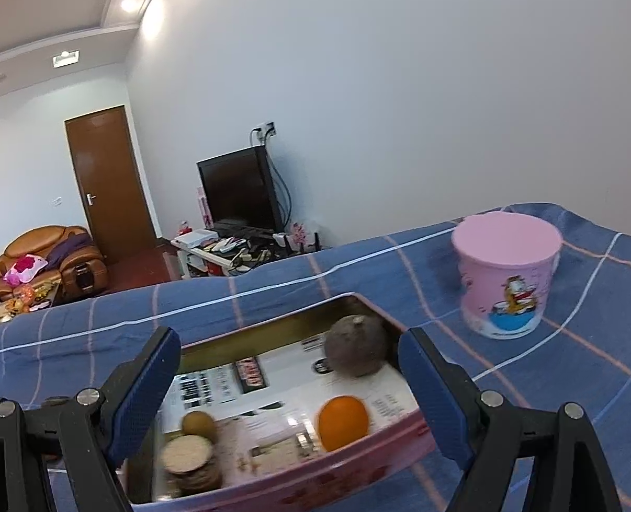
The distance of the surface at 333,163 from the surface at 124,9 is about 118.2 inches.
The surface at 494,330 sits 9.6 inches from the camera.
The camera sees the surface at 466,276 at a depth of 9.9 inches.
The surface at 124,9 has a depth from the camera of 82.9 inches.
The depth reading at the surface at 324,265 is 13.3 inches.
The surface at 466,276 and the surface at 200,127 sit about 92.4 inches from each other.
